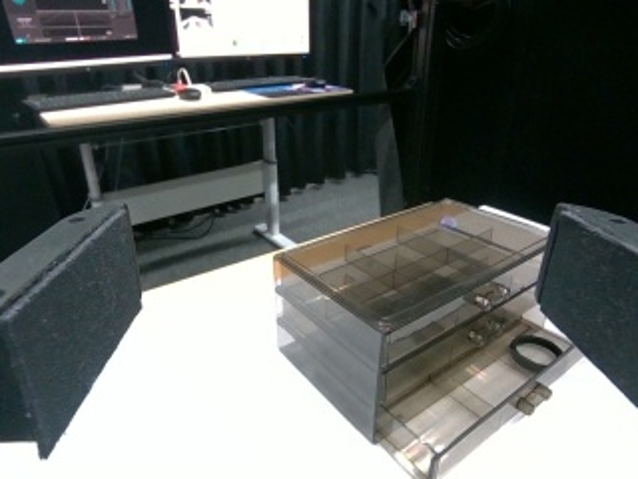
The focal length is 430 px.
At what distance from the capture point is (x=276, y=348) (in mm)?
417

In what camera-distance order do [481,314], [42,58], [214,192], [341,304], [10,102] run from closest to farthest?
[341,304], [481,314], [42,58], [10,102], [214,192]

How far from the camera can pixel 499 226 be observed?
437mm

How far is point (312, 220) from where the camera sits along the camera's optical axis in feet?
7.473

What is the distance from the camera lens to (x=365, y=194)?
8.665ft

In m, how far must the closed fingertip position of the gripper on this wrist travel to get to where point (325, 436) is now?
0.260

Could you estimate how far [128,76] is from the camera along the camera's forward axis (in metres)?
1.550

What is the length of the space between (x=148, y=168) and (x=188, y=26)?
2.460ft

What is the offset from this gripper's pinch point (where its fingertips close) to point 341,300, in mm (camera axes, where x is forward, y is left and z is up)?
(197, -9, -41)

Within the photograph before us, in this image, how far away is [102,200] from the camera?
5.119 ft

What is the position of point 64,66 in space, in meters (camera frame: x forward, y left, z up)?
(1.335, 0.802, 0.544)

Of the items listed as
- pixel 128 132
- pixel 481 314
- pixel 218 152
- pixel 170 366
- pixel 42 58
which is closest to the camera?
pixel 481 314

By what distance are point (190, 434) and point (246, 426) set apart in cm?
4.2

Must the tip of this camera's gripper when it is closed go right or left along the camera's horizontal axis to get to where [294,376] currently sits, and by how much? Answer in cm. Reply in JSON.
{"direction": "left", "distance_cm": 2.9}

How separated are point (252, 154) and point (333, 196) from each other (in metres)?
0.561

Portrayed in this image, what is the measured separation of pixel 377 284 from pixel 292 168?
2.244 m

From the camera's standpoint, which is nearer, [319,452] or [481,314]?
[319,452]

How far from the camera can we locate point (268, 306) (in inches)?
19.10

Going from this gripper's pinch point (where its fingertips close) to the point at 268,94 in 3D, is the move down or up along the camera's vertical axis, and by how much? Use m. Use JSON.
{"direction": "up", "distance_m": 0.476}

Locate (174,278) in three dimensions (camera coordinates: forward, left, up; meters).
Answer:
(1.770, 0.597, -0.161)

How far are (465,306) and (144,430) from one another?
26.5 cm

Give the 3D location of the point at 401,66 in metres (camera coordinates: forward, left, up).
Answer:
(1.579, -0.299, 0.626)

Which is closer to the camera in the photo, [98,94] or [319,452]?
[319,452]

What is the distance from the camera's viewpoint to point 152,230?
7.233 ft

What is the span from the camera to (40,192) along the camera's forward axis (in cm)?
151.1

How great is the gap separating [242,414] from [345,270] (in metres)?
0.147
